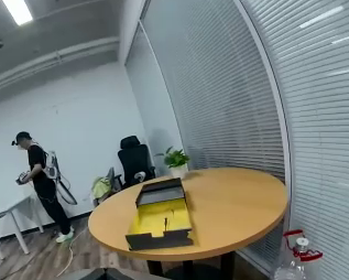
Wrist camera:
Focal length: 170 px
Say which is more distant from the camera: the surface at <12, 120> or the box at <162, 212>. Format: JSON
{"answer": "surface at <12, 120>"}
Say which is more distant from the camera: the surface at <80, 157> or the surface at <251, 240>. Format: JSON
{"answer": "surface at <80, 157>"}
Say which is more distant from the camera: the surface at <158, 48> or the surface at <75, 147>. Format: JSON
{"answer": "surface at <75, 147>"}
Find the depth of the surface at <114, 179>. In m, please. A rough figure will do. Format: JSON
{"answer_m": 2.4}
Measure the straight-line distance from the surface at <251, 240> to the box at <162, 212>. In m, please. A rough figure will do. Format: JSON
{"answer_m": 0.4}
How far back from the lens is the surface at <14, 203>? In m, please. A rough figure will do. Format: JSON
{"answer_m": 1.5}
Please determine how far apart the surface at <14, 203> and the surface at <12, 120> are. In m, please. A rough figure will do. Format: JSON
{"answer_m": 1.6}
